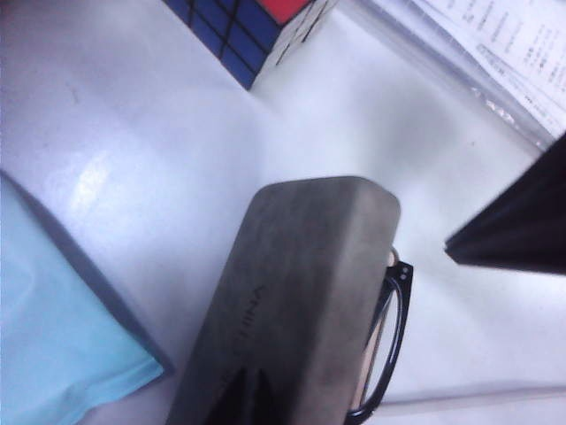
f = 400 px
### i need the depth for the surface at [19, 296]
12.6 centimetres from the camera.

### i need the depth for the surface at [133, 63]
17.7 centimetres from the camera.

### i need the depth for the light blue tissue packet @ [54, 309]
13.0 centimetres from the camera.

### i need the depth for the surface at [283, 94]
19.6 centimetres from the camera.

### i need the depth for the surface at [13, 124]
16.1 centimetres from the camera.

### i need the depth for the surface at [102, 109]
17.2 centimetres from the camera.

